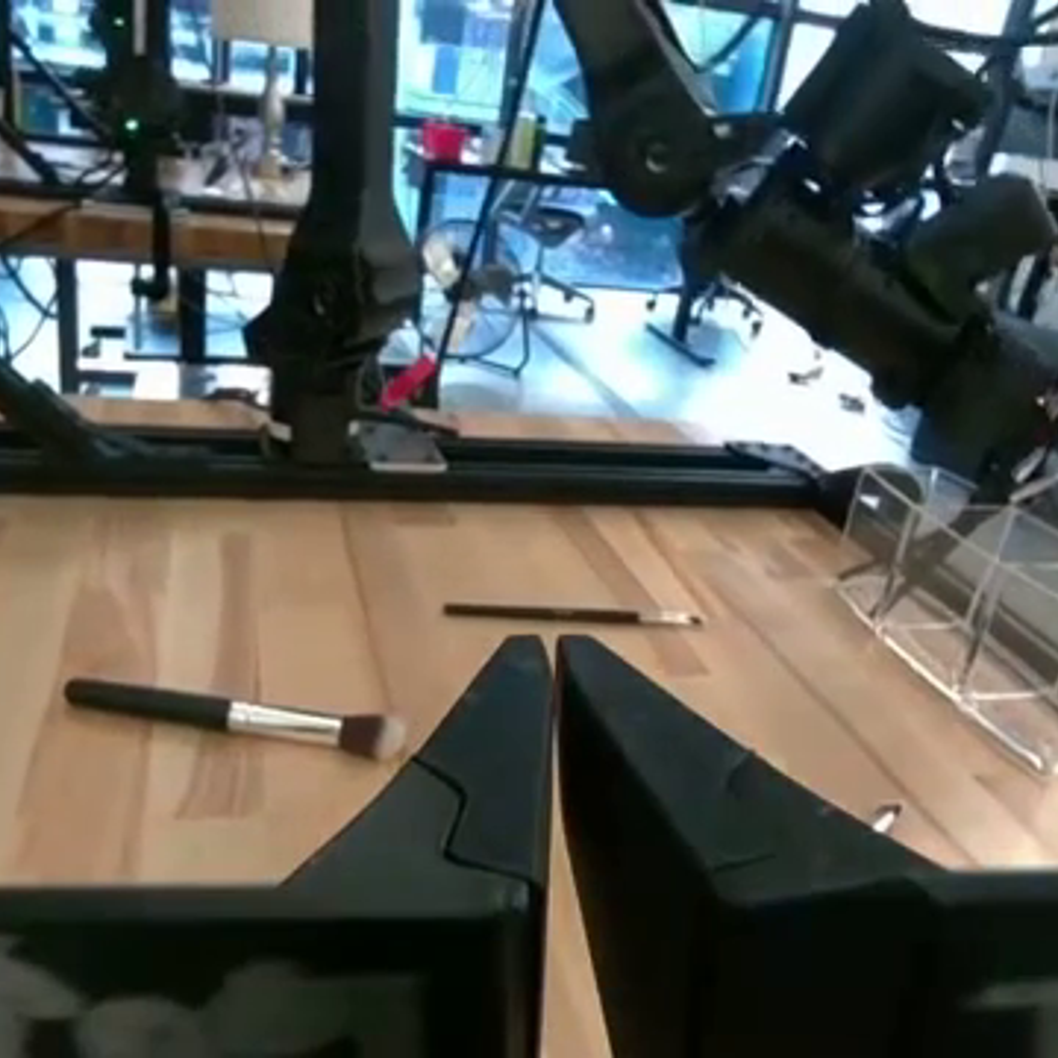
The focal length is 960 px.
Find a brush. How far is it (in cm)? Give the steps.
Pixel: (368, 736)
Endpoints: (67, 698), (402, 740)
Size in the image = √((402 - 67)² + (740 - 698)²) = 338 px
Actual size ≈ 13.7 cm
Depth = focal length × actual size / size in the image = 960 × 13.7 / 338 = 38.9 cm
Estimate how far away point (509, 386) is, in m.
3.516
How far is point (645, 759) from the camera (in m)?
0.075
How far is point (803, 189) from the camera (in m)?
0.442
